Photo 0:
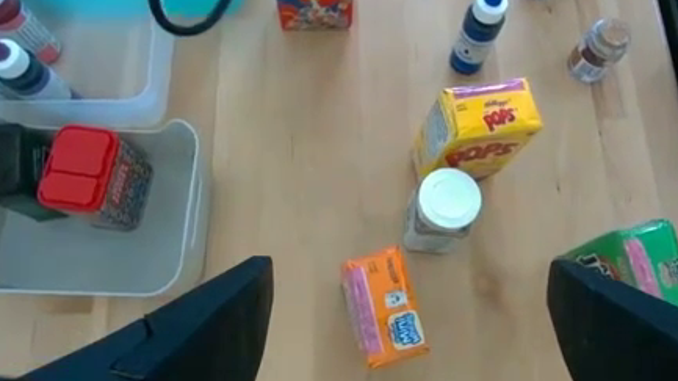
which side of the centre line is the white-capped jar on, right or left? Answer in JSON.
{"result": "right"}

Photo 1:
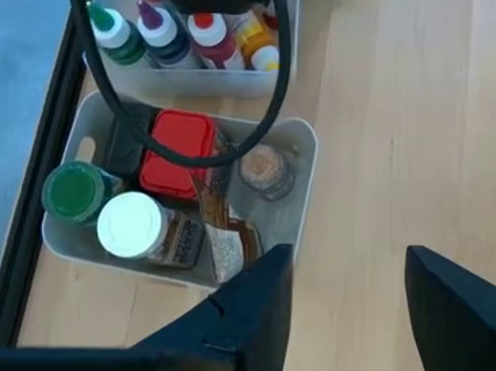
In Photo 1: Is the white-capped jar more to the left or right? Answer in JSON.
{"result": "left"}

